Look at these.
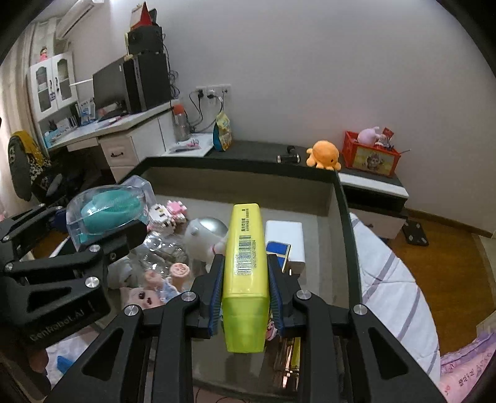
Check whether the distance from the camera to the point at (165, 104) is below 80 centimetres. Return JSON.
{"estimate": false}
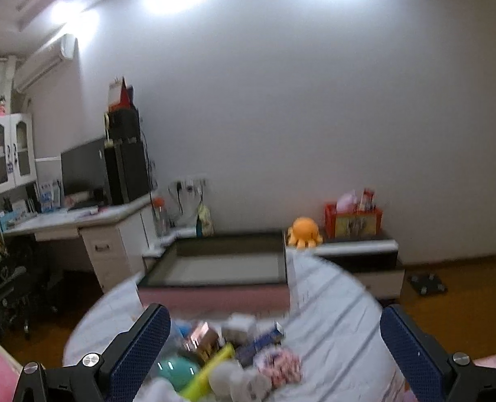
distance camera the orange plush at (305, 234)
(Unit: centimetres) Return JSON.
{"estimate_cm": 130.0}
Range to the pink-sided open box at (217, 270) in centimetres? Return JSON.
{"estimate_cm": 54.2}
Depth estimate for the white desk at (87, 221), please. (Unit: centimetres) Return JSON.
{"estimate_cm": 117.3}
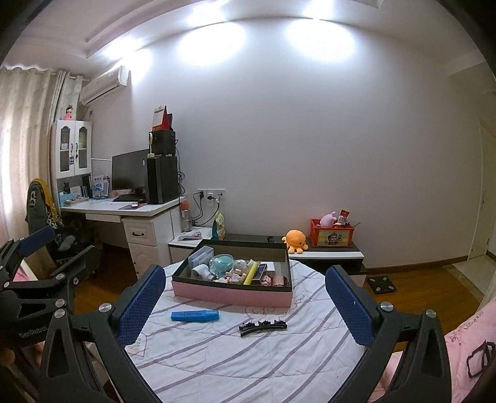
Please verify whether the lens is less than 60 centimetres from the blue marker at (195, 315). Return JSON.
{"estimate": true}
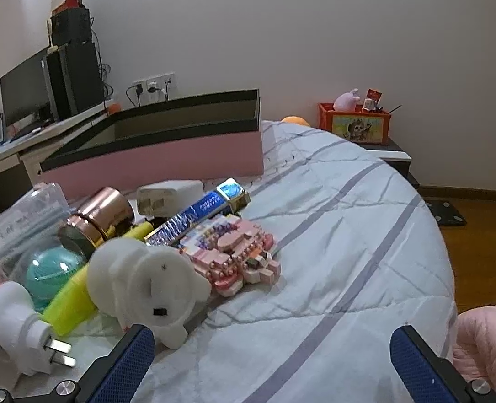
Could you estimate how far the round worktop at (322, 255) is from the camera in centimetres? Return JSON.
{"estimate_cm": 16.8}
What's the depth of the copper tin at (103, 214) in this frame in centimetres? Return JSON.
{"estimate_cm": 19.2}
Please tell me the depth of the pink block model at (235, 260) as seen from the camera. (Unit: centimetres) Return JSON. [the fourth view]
{"estimate_cm": 15.2}
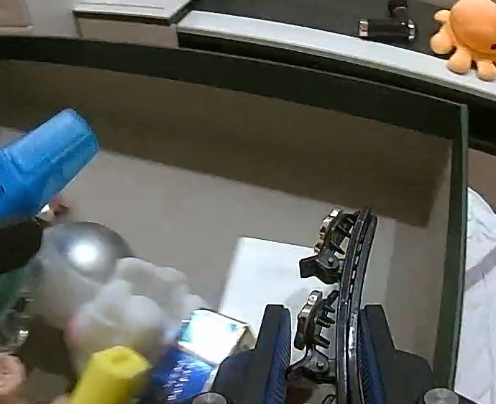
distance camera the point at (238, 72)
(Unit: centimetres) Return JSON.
{"estimate_cm": 19.7}
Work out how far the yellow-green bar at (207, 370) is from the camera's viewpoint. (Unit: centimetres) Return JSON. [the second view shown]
{"estimate_cm": 25.3}
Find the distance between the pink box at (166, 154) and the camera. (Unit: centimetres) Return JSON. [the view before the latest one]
{"estimate_cm": 28.1}
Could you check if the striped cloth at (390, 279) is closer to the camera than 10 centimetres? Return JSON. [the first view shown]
{"estimate": false}
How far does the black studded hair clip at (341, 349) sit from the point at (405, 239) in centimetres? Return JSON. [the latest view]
{"estimate_cm": 10.3}
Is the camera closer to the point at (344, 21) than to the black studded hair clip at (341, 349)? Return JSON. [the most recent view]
{"estimate": false}
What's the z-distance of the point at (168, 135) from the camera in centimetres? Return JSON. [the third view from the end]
{"estimate_cm": 136.0}
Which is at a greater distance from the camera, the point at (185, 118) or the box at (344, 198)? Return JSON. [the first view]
{"estimate": "point at (185, 118)"}
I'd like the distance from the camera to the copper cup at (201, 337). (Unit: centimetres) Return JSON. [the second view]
{"estimate_cm": 29.8}
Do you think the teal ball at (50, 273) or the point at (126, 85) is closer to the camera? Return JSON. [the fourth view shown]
{"estimate": "teal ball at (50, 273)"}
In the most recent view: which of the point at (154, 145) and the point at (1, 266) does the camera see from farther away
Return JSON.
{"estimate": "point at (154, 145)"}
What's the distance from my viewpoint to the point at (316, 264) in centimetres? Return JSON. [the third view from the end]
{"estimate_cm": 122.3}
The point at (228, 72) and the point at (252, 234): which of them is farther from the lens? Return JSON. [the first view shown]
{"estimate": "point at (228, 72)"}
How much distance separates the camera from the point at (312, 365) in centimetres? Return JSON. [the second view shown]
{"estimate_cm": 26.0}
